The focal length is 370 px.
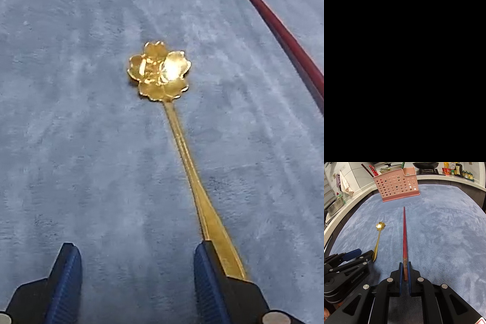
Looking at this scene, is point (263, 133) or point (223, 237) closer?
point (223, 237)

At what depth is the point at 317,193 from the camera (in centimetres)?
14.1

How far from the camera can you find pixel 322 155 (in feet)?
0.493

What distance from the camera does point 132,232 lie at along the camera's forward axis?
133 mm

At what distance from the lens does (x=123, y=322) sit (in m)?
0.117

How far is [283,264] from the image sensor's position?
0.126 meters

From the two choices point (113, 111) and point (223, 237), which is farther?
point (113, 111)

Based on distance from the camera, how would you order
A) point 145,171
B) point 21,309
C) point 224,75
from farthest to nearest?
1. point 224,75
2. point 145,171
3. point 21,309

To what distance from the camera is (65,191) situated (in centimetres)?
14.0

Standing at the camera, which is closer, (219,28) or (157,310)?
(157,310)

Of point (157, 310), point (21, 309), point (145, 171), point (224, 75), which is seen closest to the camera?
point (21, 309)

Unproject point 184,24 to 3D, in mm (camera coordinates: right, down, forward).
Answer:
(13, -73, 190)

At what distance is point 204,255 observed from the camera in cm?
11.2

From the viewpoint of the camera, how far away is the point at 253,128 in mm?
156

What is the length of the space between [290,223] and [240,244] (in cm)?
2.2

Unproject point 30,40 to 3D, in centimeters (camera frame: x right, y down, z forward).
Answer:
(-7.0, -6.5, 18.4)

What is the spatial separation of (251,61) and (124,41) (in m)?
0.065

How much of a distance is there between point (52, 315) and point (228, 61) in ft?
0.460

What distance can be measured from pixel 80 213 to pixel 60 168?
22 mm

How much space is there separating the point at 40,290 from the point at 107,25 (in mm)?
145

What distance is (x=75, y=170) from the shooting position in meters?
0.145

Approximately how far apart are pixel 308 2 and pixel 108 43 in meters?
0.128

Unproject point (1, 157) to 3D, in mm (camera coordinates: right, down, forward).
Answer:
(-68, -2, 147)
